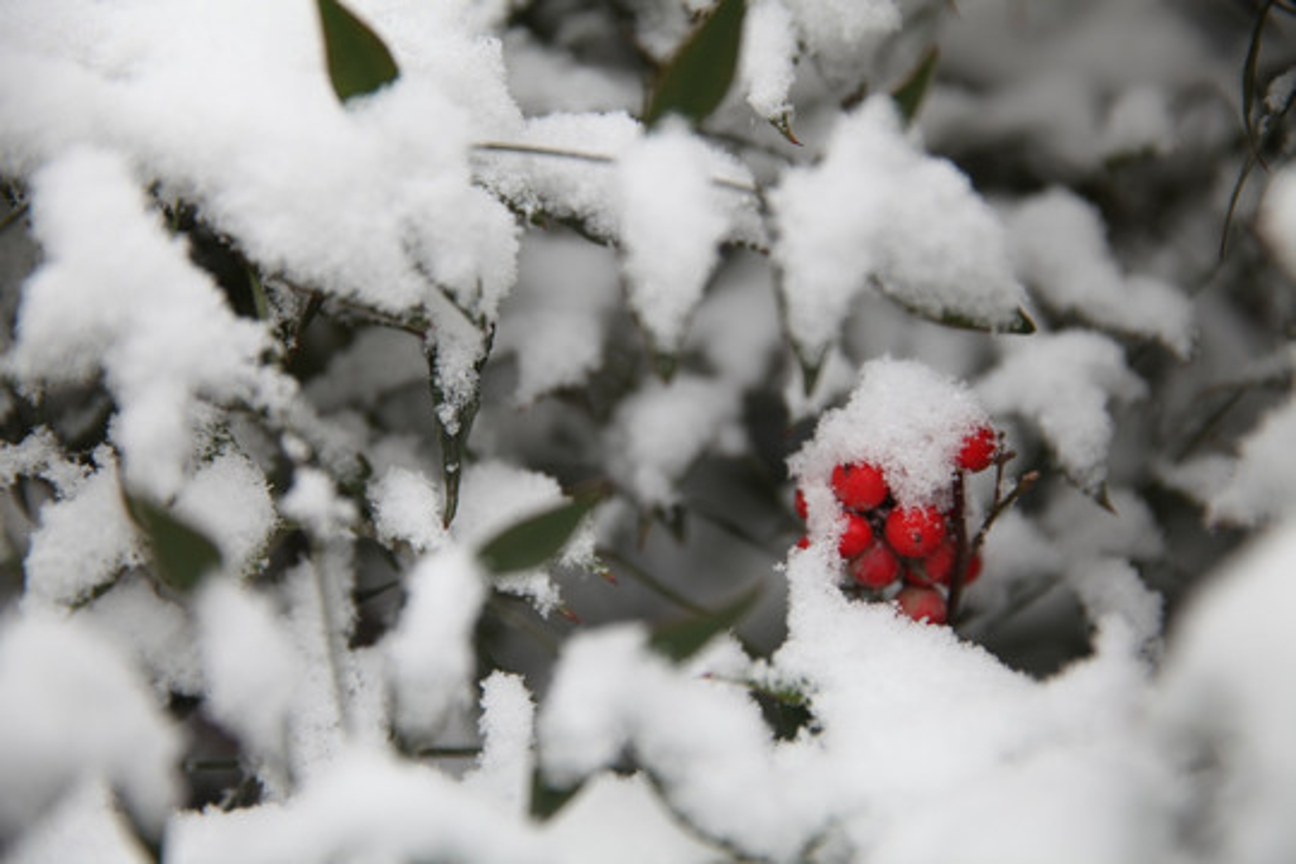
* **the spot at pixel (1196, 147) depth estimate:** 0.249 meters
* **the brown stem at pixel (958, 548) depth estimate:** 0.180 meters
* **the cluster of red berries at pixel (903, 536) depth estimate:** 0.180 meters
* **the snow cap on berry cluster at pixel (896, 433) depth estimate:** 0.180 meters
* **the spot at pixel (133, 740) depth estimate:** 0.132 meters
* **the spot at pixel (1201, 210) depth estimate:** 0.252 meters
